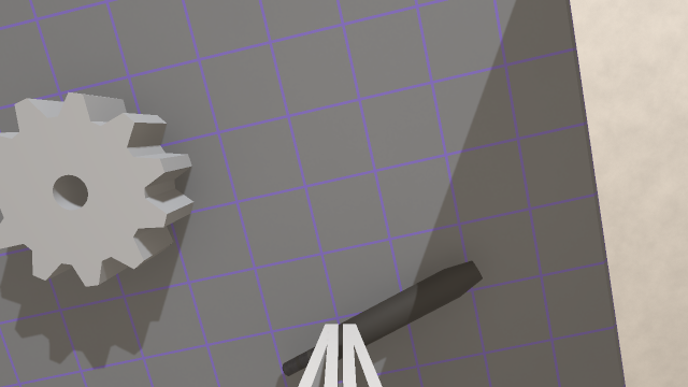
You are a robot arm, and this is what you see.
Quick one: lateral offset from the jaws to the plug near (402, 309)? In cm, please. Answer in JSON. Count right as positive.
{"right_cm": 1.5}
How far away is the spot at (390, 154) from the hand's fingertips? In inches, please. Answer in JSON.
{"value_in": 1.9}
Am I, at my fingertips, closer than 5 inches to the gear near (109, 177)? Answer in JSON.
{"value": true}
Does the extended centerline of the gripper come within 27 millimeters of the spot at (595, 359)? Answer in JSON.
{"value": false}
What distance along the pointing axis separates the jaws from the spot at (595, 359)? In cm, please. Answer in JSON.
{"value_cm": 0.9}
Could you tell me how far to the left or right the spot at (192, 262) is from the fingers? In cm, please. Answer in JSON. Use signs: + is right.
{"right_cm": -3.8}
